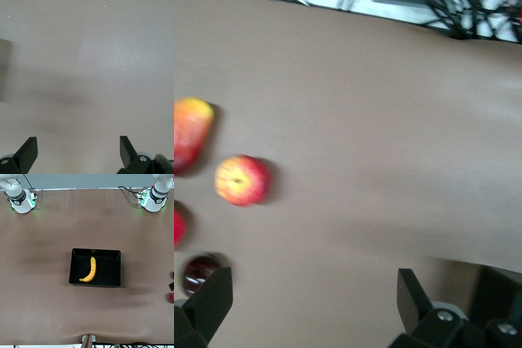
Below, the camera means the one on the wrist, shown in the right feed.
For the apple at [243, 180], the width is 2.8 inches.
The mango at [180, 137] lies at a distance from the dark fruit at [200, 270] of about 7.2 inches.
